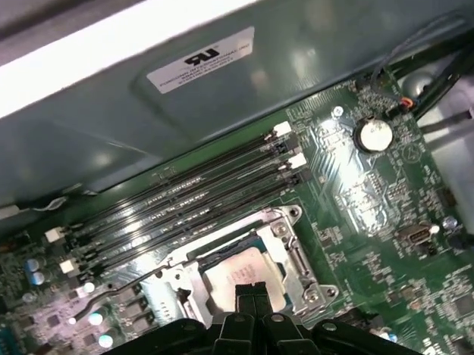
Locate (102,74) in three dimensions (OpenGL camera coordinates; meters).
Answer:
(-0.030, 0.023, -0.067)

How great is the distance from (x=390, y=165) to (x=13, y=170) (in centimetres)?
19.8

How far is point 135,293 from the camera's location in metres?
0.184

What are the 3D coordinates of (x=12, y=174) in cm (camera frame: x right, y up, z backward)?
(-8.1, 0.1, -10.7)

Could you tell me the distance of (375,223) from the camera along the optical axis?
7.54 inches

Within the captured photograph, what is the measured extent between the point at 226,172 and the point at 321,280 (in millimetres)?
91

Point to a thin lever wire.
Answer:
(142, 277)

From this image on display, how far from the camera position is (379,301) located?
0.625ft

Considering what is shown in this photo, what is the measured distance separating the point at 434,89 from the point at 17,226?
280mm

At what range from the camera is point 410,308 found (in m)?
0.190

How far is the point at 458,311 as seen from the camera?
19.1cm

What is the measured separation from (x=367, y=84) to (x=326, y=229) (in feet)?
0.318

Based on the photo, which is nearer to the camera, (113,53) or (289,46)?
(113,53)

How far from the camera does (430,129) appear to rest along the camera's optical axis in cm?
20.7

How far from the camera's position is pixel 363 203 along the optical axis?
0.629ft

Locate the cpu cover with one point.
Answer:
(294,250)

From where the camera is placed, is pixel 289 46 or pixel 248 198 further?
pixel 248 198

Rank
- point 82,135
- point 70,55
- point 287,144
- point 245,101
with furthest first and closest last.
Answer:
point 287,144 > point 245,101 > point 82,135 > point 70,55

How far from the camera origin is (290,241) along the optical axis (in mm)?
186
